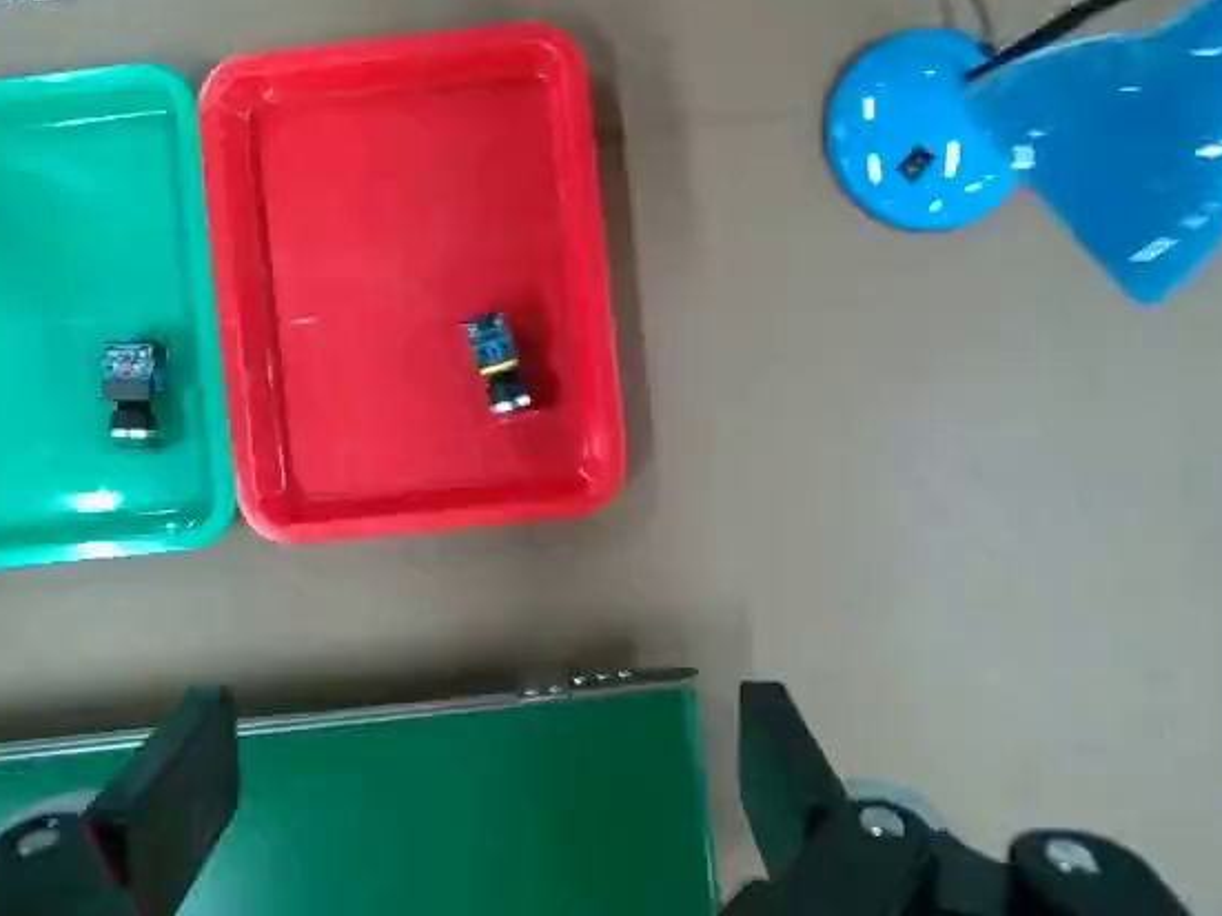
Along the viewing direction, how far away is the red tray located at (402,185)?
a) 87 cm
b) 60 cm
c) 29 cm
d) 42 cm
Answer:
b)
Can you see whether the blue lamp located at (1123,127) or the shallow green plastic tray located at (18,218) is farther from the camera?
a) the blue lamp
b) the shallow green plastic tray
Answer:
b)
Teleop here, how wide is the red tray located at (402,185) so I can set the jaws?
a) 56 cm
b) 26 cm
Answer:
b)
